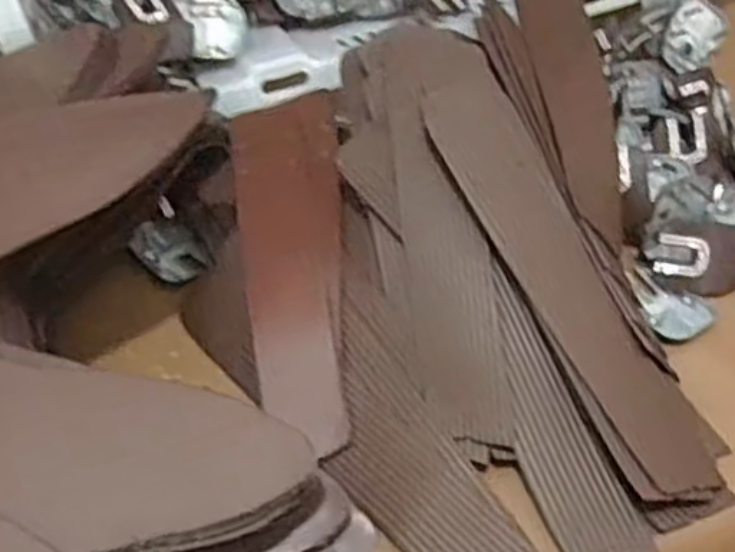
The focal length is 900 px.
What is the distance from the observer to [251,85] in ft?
1.365

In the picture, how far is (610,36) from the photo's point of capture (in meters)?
0.446

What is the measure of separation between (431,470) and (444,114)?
13.9cm

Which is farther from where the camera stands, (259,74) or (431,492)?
(259,74)

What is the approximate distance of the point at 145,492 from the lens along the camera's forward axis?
242mm

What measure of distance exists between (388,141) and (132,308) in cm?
12.8

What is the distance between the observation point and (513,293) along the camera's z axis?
33.6cm

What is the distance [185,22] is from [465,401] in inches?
8.97

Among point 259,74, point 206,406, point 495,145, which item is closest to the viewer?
point 206,406

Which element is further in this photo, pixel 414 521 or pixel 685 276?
pixel 685 276

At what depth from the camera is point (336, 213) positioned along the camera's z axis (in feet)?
1.236

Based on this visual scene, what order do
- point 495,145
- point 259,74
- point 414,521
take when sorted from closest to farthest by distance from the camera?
1. point 414,521
2. point 495,145
3. point 259,74

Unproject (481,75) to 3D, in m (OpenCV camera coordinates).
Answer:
(0.047, -0.082, 0.366)

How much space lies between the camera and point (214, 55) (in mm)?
432

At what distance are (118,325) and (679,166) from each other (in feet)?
0.813

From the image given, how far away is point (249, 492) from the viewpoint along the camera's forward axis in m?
0.238

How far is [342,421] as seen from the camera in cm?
33.2

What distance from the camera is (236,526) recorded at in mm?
238

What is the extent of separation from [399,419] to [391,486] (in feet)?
0.082

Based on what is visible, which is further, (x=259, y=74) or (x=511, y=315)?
(x=259, y=74)

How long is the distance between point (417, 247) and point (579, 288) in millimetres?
65

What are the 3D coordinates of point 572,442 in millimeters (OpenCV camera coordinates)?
(73, 59, 315)

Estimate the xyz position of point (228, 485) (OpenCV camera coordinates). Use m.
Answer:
(-0.037, 0.056, 0.240)
